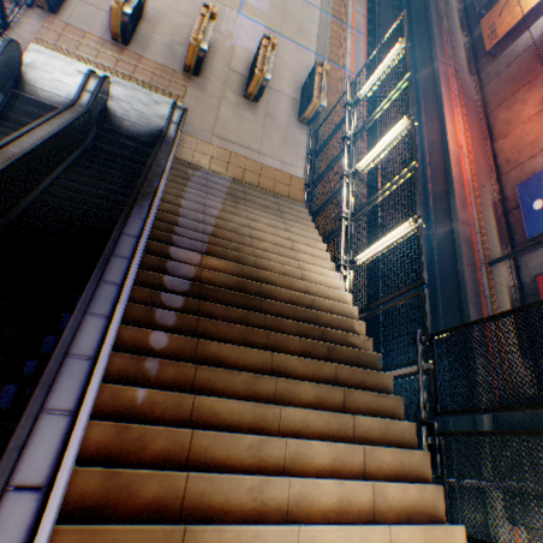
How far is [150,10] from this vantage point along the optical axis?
41.0 feet

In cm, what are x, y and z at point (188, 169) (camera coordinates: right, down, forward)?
(-214, -270, 1031)

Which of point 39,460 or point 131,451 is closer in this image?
point 39,460

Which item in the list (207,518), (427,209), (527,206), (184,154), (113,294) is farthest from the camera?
(427,209)

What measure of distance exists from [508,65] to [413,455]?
20.8 meters

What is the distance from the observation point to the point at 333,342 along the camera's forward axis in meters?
6.39

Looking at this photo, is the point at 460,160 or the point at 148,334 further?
the point at 460,160

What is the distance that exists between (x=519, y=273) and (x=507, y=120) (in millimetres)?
7781

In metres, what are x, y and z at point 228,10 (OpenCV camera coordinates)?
(-1.51, -9.65, 13.94)

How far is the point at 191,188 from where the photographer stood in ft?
31.5

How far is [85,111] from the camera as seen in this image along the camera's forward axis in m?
8.83

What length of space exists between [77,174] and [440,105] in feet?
54.3

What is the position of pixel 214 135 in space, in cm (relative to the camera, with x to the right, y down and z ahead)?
(-166, -415, 1169)

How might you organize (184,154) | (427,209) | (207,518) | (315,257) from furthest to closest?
(427,209) → (184,154) → (315,257) → (207,518)

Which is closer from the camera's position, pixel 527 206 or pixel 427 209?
pixel 527 206

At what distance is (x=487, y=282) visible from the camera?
1413cm

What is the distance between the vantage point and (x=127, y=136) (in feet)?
34.8

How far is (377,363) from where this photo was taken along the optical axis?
20.6ft

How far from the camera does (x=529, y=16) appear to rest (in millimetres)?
17099

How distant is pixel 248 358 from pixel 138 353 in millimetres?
1337

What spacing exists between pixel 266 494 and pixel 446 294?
12.5m

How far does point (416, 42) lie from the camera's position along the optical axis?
20.6m

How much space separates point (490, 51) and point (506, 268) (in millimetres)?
12423
